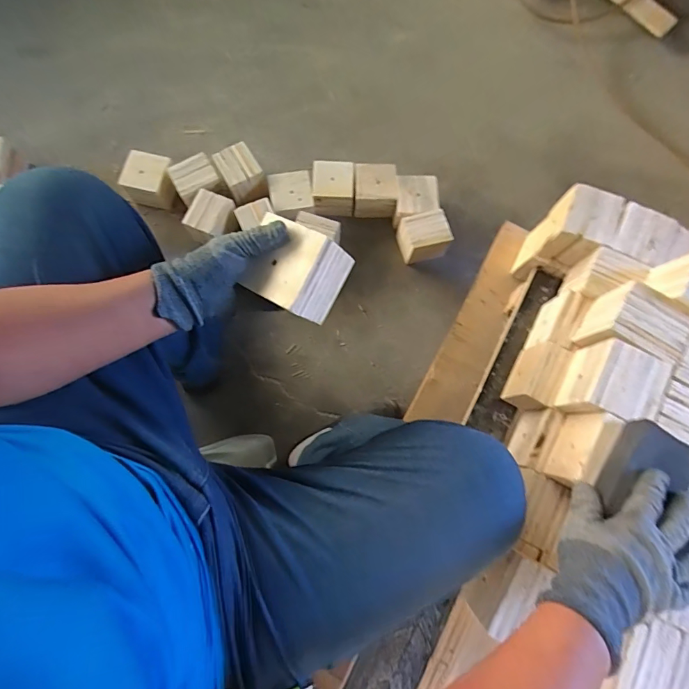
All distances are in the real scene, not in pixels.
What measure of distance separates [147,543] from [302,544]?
0.17 m

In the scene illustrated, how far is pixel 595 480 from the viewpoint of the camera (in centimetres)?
48.0

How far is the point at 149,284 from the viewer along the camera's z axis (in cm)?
43.9

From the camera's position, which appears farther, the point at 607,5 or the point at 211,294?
the point at 607,5

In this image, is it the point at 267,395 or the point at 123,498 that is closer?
the point at 123,498

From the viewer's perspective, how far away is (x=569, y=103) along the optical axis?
43.44 inches

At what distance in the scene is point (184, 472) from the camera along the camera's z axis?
40.5 cm

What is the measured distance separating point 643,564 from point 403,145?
1.06m

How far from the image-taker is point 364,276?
960mm

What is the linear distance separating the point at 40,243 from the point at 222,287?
0.614 ft

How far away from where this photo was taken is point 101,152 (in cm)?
99.4

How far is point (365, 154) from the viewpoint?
113.8 centimetres

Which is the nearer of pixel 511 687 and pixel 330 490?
pixel 511 687

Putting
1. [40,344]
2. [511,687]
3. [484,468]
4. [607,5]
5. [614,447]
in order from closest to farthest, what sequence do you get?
[511,687]
[40,344]
[484,468]
[614,447]
[607,5]

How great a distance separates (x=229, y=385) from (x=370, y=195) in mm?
535

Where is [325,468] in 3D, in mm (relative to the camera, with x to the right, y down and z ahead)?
(-22, 145, 489)

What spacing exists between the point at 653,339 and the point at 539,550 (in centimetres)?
31.2

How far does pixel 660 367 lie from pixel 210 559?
56.0cm

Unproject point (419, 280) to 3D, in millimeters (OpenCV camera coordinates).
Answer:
(179, -154, 997)

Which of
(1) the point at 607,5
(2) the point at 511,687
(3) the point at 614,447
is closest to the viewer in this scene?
(2) the point at 511,687

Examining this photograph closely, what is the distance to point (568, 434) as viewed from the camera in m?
0.56

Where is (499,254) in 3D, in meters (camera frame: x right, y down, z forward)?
(0.306, -0.178, 0.821)

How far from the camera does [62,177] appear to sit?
0.46 metres
